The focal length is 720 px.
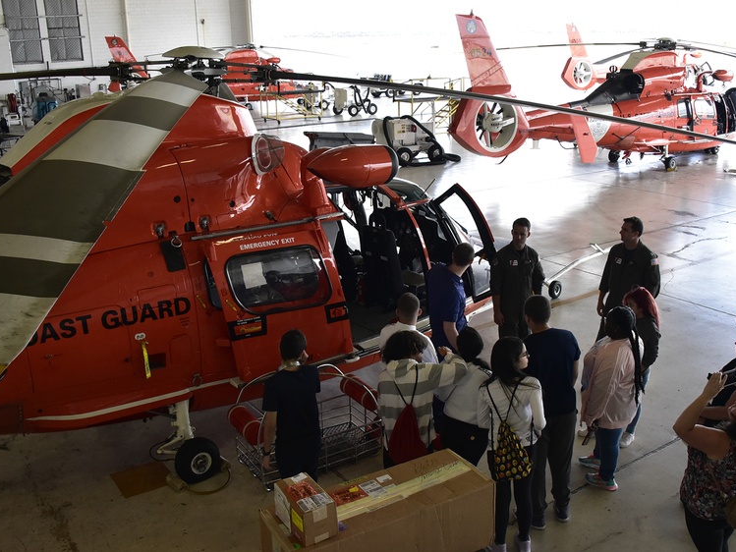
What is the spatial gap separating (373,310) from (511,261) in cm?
164

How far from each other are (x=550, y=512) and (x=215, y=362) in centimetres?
267

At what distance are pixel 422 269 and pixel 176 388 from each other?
3.06 meters

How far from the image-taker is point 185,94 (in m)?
3.23

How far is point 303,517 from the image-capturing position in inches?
140

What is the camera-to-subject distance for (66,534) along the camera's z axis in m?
4.96

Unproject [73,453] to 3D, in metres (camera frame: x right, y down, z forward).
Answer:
(-2.39, 1.44, 5.99)

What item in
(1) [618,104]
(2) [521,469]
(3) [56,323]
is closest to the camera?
(2) [521,469]

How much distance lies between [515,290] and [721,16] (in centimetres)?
3580

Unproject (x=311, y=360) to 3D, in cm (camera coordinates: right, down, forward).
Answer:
(-45, 68, 582)

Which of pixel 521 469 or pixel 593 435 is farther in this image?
pixel 593 435

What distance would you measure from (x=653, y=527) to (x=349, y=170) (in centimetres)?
337

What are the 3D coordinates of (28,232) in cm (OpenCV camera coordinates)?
(-104, -13, 227)

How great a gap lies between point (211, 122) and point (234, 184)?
0.55 m

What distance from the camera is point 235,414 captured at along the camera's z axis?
18.3ft

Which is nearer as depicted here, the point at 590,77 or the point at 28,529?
the point at 28,529

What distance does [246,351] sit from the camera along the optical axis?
17.8 feet

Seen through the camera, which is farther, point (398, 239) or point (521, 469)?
point (398, 239)

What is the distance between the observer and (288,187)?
230 inches

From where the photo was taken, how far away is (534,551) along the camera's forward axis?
4.59 metres

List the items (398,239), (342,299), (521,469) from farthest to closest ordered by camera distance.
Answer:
(398,239) > (342,299) > (521,469)

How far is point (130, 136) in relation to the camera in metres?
2.63

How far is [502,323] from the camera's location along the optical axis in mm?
6601
